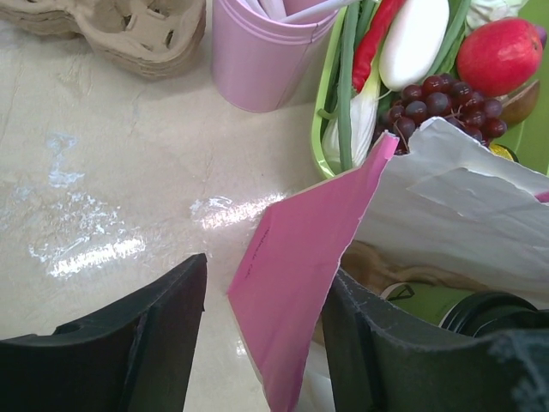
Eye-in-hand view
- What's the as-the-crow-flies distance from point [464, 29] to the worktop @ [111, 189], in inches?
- 17 in.
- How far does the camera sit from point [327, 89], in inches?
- 13 in.
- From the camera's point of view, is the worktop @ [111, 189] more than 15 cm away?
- Yes.
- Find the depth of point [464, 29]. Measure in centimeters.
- 37 cm.
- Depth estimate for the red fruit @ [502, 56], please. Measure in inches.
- 13 in.
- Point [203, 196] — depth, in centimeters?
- 37 cm.
